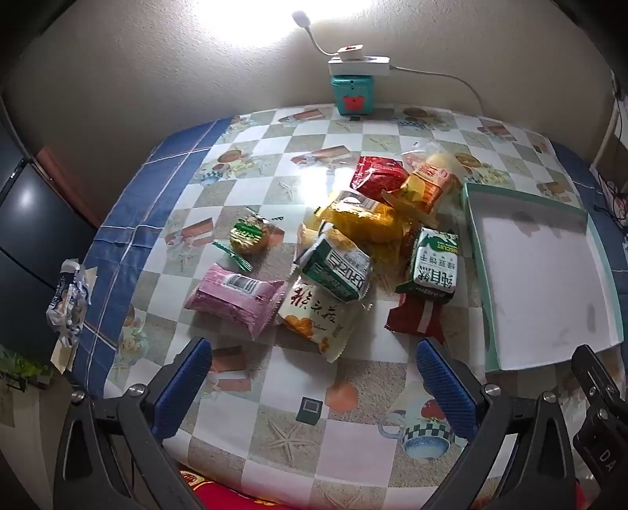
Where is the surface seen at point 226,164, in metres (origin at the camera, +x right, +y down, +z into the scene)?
(-0.162, -0.197, 0.403)

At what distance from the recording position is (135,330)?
0.882ft

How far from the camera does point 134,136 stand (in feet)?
1.854

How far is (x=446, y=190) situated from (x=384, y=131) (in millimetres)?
225

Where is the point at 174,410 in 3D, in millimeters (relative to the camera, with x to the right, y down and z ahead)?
(-49, 49, 64)

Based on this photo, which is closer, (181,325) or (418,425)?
(418,425)

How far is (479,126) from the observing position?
35.5 centimetres

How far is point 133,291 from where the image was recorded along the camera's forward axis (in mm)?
303

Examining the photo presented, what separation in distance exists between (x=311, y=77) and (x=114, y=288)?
58.4 cm

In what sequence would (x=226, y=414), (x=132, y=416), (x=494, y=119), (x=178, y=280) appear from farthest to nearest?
(x=494, y=119) > (x=178, y=280) > (x=226, y=414) > (x=132, y=416)

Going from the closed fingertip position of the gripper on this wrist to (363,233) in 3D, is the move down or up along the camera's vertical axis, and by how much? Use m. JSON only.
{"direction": "up", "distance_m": 0.074}

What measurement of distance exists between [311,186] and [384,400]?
28.7 cm

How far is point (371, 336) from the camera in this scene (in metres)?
0.223

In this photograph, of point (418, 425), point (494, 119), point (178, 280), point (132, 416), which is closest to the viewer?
point (132, 416)

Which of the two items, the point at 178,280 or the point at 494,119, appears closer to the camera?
the point at 178,280

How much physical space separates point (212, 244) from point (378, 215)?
0.221 m

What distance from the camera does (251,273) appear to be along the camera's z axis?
280 millimetres

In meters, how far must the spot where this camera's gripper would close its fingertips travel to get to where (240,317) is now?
0.112

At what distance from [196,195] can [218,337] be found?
0.265 meters

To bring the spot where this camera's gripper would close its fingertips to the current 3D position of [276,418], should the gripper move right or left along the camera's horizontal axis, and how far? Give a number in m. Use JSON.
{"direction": "left", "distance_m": 0.034}

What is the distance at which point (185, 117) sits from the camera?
1.714ft

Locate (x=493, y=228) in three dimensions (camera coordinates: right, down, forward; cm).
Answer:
(23.6, -5.5, 24.8)

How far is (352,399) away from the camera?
0.196 m

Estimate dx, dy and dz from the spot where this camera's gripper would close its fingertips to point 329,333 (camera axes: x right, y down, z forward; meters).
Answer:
(0.016, 0.023, 0.082)

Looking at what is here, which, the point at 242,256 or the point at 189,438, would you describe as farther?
the point at 242,256

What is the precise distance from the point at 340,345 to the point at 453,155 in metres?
0.357

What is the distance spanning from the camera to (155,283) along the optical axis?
300mm
